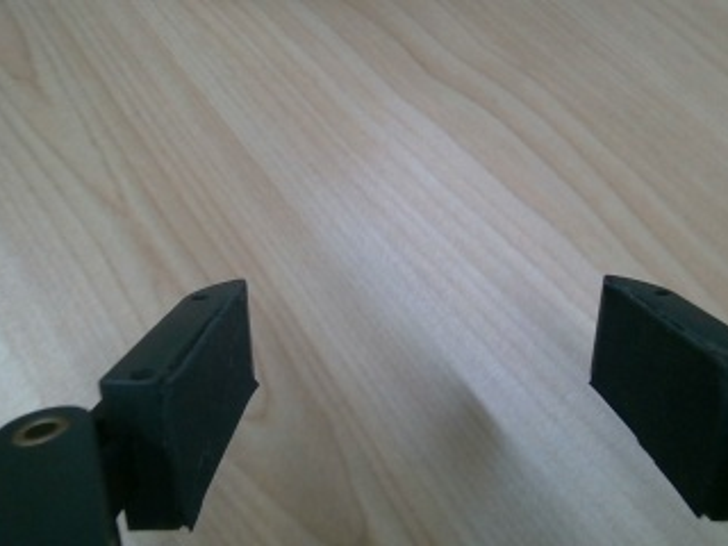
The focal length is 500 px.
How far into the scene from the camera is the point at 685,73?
7.56 inches

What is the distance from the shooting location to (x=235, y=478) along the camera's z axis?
115 mm

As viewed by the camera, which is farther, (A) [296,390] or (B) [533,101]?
(B) [533,101]

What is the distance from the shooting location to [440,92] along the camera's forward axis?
0.560 feet

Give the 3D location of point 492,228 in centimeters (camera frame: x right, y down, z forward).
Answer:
(4.0, -1.4, 15.1)

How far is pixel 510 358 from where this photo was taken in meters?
0.134

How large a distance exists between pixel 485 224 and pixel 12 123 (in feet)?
0.463

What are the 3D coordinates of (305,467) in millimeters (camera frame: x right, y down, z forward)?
(-14, 46, 117)

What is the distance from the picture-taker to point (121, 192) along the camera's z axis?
0.461 feet

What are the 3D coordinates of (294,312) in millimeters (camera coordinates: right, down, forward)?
(-18, 11, 132)

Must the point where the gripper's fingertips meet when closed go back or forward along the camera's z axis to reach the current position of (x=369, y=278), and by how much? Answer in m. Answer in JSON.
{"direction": "forward", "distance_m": 0.027}

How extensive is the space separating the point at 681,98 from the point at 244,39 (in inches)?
6.50

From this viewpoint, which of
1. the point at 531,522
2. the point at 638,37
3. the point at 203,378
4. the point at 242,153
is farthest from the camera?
the point at 638,37

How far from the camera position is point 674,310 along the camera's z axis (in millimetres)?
78

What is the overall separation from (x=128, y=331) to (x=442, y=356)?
80mm

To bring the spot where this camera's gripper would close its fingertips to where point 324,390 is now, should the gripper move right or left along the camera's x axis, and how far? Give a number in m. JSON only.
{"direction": "left", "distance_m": 0.023}

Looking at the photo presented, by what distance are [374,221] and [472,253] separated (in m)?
0.031

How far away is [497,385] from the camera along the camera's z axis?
0.131 metres

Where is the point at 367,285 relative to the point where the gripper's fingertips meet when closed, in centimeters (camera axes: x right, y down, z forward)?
(-1.2, -0.3, 2.6)

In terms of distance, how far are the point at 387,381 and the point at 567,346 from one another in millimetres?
53

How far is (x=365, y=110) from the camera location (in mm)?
163

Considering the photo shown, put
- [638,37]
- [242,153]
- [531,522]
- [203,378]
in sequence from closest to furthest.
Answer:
[203,378]
[531,522]
[242,153]
[638,37]

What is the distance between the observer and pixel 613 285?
3.51 inches

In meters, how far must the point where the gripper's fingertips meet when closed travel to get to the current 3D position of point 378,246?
0.035

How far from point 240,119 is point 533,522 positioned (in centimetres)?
14.0

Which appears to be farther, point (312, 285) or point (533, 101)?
point (533, 101)

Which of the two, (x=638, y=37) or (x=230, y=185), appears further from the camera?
(x=638, y=37)
